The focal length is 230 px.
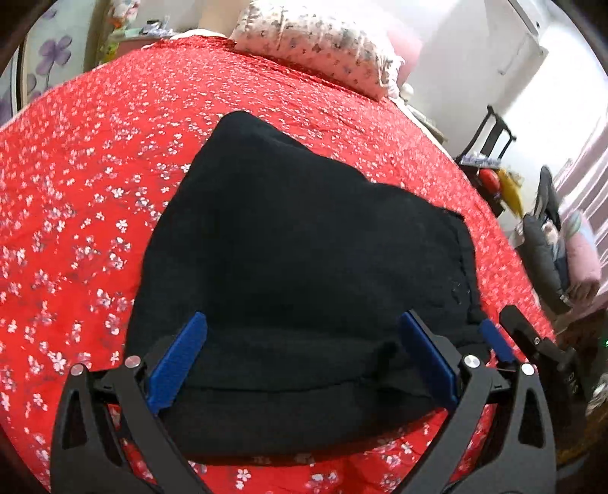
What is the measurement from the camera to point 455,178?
0.622 m

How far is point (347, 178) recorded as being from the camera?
0.629ft

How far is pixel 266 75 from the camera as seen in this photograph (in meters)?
0.542

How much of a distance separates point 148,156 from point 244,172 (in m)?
0.130

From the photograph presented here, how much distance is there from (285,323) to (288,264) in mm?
34

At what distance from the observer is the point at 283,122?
1.132 ft

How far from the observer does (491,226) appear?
513mm

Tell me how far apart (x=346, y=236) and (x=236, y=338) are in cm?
9.7

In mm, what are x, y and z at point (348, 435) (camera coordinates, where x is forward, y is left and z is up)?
(92, -23, -99)

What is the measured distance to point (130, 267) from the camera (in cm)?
12.1

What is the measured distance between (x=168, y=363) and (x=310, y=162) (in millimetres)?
163

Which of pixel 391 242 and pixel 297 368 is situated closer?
pixel 297 368

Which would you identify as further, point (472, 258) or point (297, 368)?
point (472, 258)

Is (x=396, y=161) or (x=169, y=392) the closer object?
(x=169, y=392)

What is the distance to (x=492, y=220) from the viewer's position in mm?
560

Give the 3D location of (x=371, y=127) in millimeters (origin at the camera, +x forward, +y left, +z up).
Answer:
(536, -178, 315)

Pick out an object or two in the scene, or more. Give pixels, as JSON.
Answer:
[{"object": "red flowered bedspread", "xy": [76, 198]}]

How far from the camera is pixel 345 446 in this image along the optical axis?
93mm
